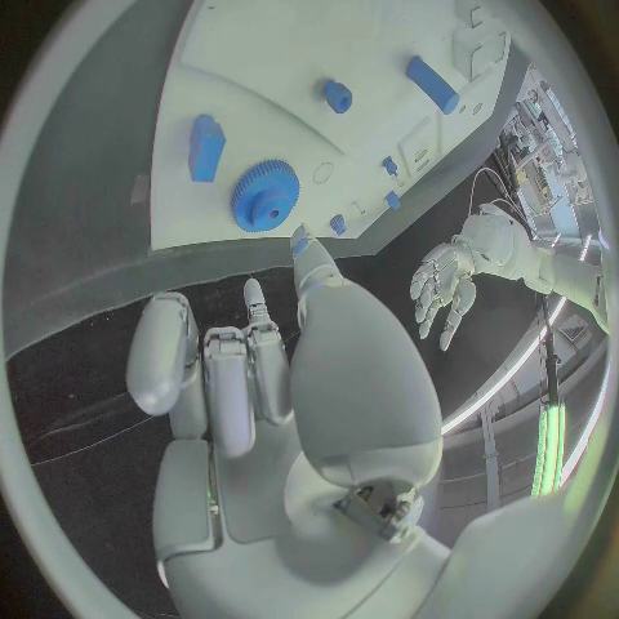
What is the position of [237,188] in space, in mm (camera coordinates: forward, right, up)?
(116, -51, 74)

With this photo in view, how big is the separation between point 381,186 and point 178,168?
268mm

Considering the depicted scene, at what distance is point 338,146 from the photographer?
118 mm

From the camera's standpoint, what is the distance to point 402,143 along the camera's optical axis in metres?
0.15

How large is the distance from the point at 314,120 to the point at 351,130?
0.04 m

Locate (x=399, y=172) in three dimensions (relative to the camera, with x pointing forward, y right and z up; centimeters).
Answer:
(21.4, 14.9, 17.1)

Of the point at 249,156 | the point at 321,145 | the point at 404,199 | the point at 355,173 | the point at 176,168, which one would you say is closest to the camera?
the point at 176,168

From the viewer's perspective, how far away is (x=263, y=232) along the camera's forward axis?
191 mm

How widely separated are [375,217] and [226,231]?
318mm

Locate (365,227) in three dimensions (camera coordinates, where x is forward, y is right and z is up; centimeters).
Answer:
(36.7, 14.2, 15.0)

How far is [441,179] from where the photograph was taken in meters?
0.32

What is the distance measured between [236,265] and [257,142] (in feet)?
0.48

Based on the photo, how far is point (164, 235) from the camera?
0.354 ft

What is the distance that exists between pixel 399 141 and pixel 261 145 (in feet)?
0.56

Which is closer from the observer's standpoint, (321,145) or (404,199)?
(321,145)

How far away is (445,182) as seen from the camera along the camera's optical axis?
35.0 centimetres

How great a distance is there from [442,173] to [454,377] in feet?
3.29

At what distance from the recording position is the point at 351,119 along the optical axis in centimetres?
9.7

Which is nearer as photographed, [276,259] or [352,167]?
[352,167]

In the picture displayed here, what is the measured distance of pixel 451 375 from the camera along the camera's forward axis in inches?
32.14

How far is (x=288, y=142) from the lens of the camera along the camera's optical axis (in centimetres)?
10.6

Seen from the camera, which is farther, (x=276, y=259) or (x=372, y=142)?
(x=276, y=259)

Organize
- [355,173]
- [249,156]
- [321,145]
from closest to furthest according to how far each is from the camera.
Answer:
[249,156] → [321,145] → [355,173]
